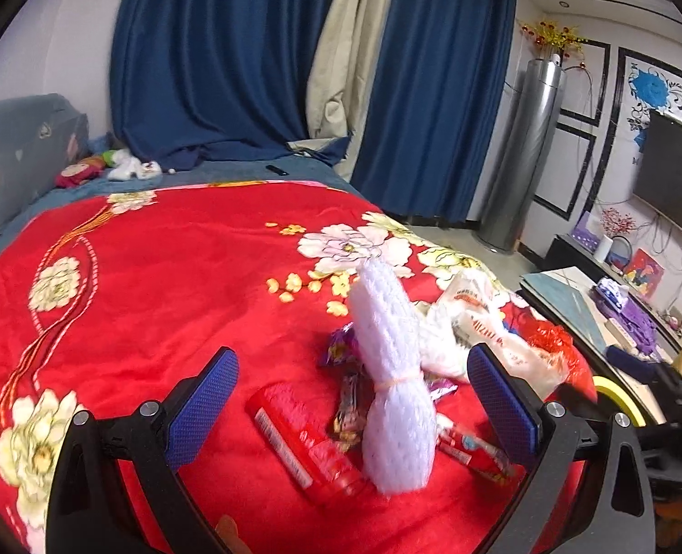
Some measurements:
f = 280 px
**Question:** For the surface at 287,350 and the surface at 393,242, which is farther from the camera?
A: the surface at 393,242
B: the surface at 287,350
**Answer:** A: the surface at 393,242

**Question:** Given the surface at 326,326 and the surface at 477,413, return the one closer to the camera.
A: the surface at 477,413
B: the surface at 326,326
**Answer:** A: the surface at 477,413

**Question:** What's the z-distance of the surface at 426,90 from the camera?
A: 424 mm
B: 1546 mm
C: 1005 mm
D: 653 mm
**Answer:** B: 1546 mm

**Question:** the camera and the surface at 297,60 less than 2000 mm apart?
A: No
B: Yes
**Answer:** B: Yes

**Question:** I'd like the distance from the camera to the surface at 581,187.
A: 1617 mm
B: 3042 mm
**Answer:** A: 1617 mm

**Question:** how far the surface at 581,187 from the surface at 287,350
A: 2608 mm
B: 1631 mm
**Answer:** A: 2608 mm

